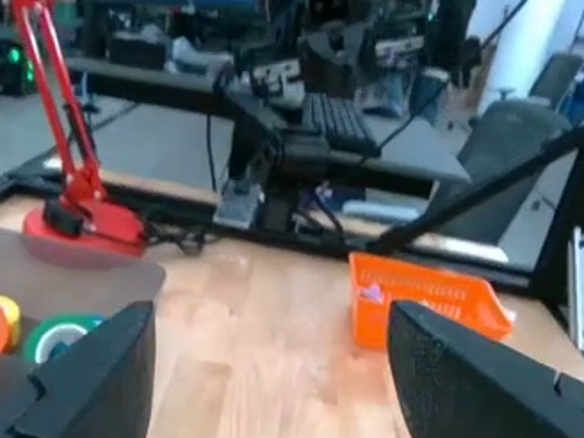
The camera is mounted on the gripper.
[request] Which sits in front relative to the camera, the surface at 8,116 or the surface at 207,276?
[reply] the surface at 207,276
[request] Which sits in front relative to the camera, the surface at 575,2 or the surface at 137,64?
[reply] the surface at 137,64
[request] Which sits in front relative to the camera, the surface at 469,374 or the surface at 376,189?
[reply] the surface at 469,374
